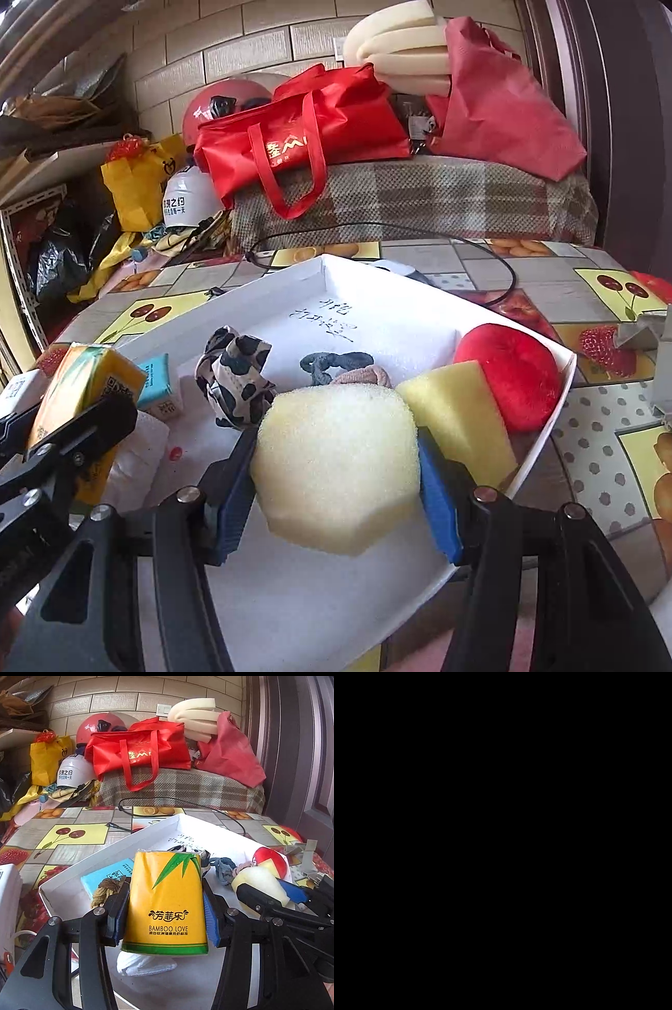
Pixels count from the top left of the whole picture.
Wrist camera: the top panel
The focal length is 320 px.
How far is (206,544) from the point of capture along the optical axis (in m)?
0.06

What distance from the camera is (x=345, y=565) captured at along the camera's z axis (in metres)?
0.12

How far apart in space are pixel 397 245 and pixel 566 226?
34.4cm

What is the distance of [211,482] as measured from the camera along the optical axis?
0.08 m

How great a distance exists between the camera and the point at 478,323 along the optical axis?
204 mm

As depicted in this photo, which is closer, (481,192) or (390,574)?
(390,574)

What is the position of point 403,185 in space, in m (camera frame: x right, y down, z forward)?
(0.119, -0.268, 0.516)

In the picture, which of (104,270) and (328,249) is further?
(104,270)

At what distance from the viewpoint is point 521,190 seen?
44.9 centimetres

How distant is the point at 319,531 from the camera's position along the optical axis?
0.09 metres

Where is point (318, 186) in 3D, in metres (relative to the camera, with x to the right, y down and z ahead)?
(-0.028, -0.246, 0.485)

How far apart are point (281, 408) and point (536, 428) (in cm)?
12.3

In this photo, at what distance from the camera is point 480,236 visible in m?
0.52

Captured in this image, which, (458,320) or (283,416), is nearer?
(283,416)

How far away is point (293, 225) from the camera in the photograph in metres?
0.58

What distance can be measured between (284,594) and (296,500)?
0.06 meters

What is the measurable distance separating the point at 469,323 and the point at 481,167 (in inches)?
16.16
